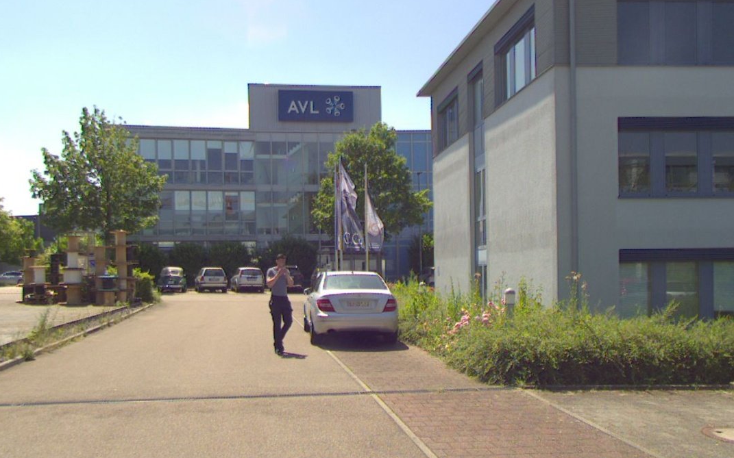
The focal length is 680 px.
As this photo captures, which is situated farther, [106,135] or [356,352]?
[106,135]

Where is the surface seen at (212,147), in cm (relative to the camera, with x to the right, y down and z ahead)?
(-1176, -593, 5130)

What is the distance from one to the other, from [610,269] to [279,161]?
3825cm

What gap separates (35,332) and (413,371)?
788 centimetres

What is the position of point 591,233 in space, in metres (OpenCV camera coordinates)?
(5.54, 0.12, 17.43)

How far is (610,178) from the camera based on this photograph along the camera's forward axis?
1757 cm

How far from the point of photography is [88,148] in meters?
36.9

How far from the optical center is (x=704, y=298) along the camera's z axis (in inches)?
703

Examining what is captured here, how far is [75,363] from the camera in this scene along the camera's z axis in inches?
414

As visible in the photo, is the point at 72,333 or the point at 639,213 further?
the point at 639,213

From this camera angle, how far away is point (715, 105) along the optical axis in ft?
59.2

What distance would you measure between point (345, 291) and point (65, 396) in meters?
6.08

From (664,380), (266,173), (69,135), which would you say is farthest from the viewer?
(266,173)

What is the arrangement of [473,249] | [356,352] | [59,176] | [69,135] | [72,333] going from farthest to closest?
[69,135] → [59,176] → [473,249] → [72,333] → [356,352]

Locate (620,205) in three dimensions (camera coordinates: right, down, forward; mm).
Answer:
(6256, -530, 17557)

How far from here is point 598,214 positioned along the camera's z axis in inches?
687

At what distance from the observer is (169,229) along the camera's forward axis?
159 ft

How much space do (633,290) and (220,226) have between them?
3640 centimetres

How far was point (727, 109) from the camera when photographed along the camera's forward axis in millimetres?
18062

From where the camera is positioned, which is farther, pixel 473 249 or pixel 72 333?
pixel 473 249

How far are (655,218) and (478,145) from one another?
8185 millimetres

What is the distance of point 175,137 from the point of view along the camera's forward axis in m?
48.9

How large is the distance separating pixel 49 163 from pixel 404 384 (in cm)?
3524
